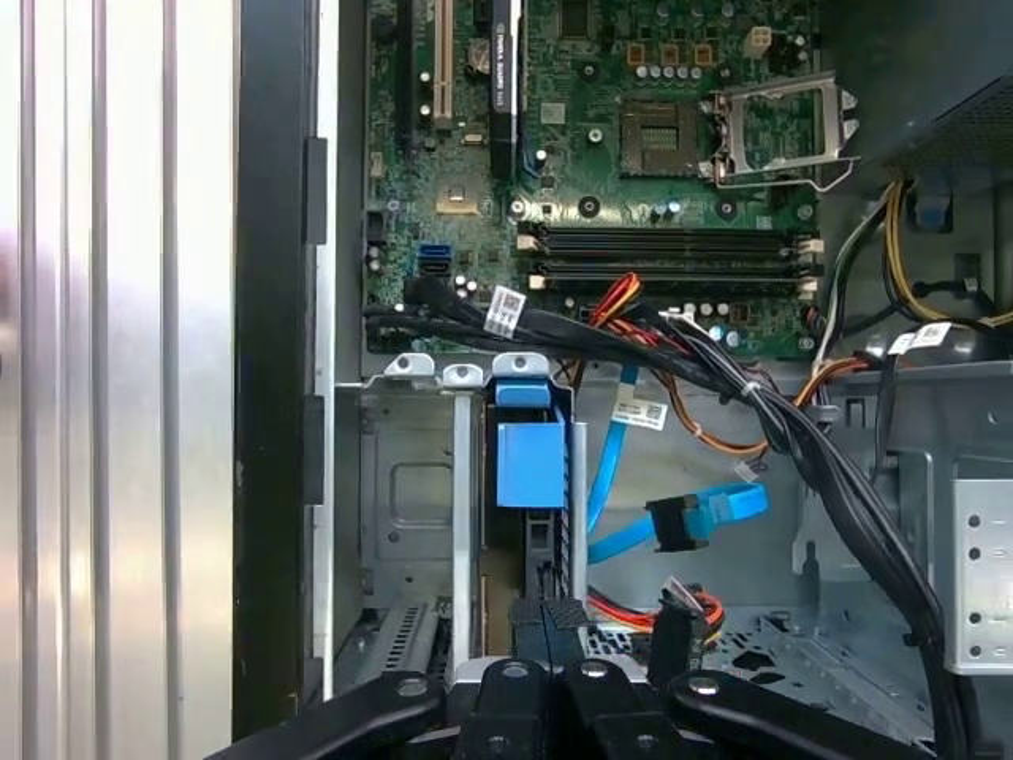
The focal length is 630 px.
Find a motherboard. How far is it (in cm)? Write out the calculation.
Position in the image: (546, 133)
Opposite edges: (367, 168), (804, 179)
Size in pixels = sqrt((804 - 367)^2 + (179 - 168)^2) = 437 px
True size: about 23.3 cm
Distance from the camera = focal length * true size / size in pixels = 630 * 23.3 / 437 = 33.6 cm
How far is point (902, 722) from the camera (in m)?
0.231
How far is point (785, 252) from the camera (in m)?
0.333
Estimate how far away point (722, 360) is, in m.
0.278
